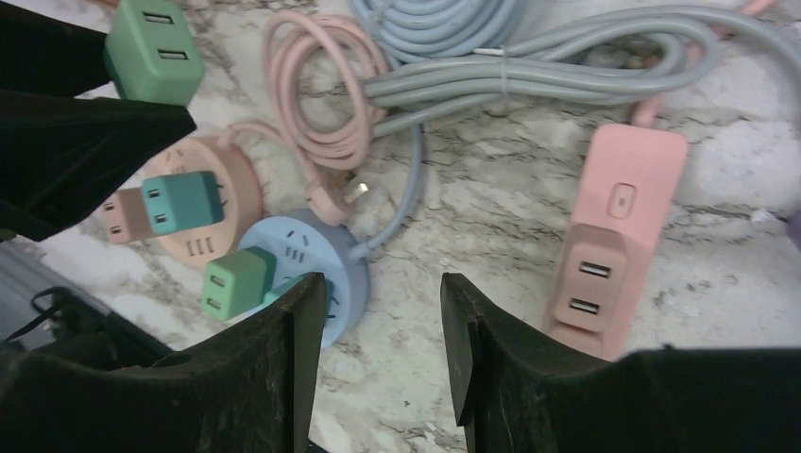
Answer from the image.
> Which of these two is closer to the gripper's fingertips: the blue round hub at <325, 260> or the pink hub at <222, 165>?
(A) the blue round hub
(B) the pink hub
(A) the blue round hub
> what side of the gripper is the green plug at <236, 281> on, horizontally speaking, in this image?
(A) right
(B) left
(B) left
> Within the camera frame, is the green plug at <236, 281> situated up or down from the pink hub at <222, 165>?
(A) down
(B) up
(A) down
